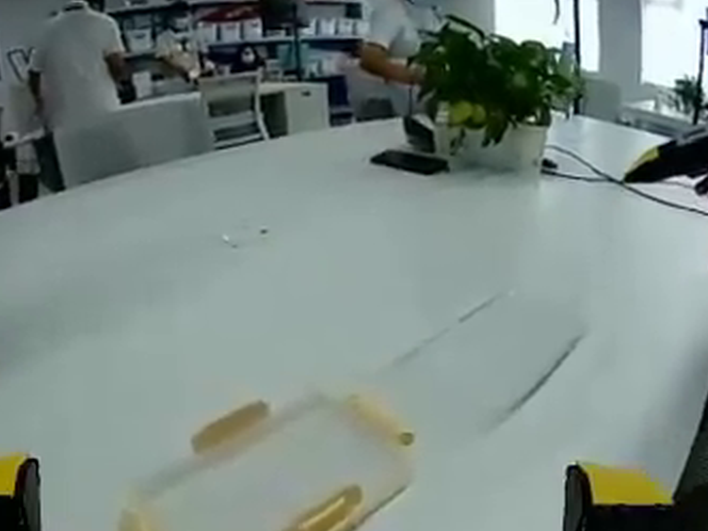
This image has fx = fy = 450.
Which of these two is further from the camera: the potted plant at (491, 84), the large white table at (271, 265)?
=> The potted plant.
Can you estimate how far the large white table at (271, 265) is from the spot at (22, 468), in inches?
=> Approx. 18.9 inches.
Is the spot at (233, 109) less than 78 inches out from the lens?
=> No.
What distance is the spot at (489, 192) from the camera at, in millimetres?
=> Approx. 808 millimetres.
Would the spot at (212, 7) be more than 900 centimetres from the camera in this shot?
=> No.
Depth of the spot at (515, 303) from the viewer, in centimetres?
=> Approx. 47.0 centimetres.
